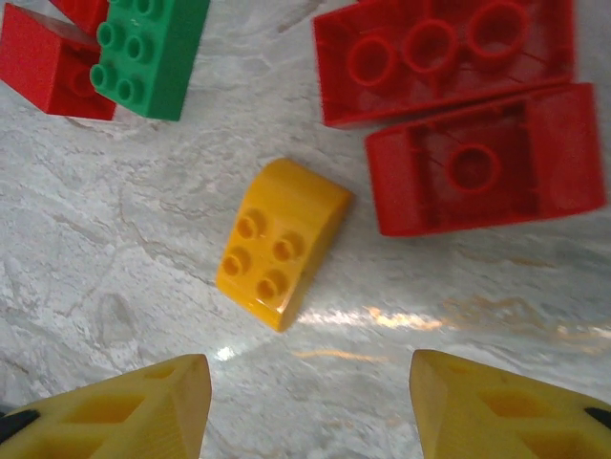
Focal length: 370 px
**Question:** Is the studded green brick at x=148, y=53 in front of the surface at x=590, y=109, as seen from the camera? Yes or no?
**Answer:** No

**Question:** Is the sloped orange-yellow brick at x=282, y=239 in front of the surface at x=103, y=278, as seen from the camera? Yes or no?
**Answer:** Yes

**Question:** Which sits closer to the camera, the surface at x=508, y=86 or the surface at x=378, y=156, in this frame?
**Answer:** The surface at x=508, y=86

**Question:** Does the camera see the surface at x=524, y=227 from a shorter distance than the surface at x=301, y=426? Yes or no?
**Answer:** Yes

